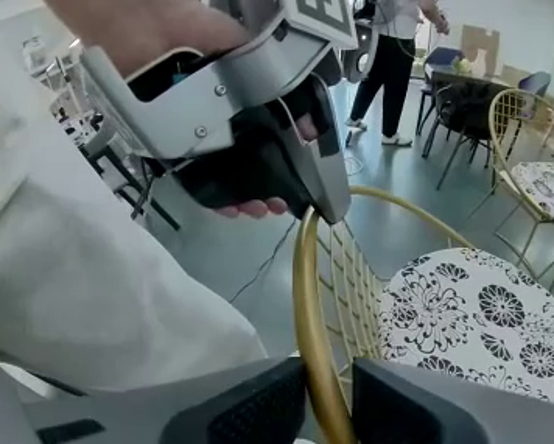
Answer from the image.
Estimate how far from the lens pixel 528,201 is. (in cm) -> 43.5 cm
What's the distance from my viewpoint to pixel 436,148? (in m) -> 1.582 m
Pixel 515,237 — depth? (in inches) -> 32.6 in
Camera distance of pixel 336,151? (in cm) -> 14.4 cm
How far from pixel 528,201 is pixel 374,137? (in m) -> 1.549 m
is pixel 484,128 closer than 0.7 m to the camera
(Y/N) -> N
